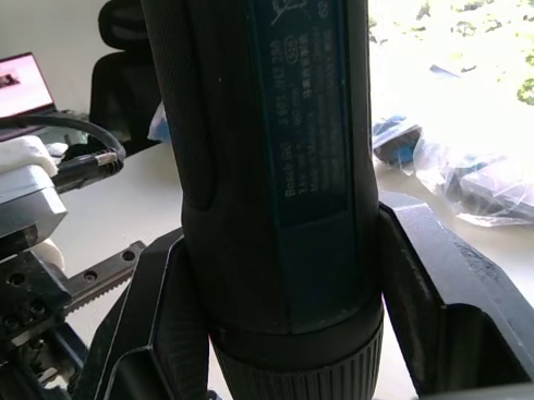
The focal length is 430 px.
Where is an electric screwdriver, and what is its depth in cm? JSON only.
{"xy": [257, 33], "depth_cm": 6.0}
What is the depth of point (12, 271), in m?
0.154
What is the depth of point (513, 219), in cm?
40.4
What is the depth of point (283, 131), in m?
0.064
